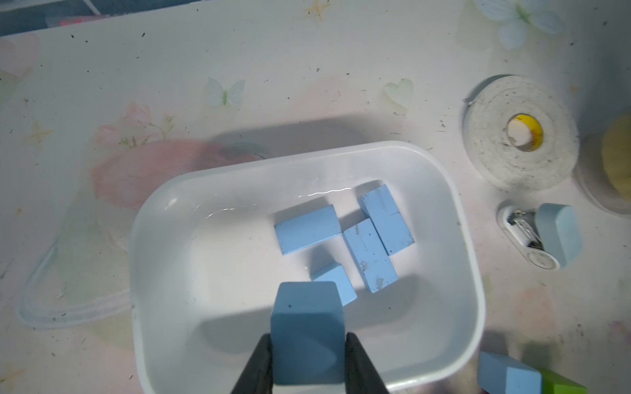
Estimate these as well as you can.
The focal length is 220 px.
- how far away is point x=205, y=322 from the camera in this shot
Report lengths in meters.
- I'd estimate 0.208 meters.
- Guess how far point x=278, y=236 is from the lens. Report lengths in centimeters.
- Estimated at 20.6 centimeters.
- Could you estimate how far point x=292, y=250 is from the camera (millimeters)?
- Point x=292, y=250 sits about 204 millimeters away.
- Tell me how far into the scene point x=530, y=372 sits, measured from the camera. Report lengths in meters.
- Around 0.192 meters.
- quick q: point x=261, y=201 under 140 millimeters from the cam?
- Nope
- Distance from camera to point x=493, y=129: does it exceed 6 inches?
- Yep
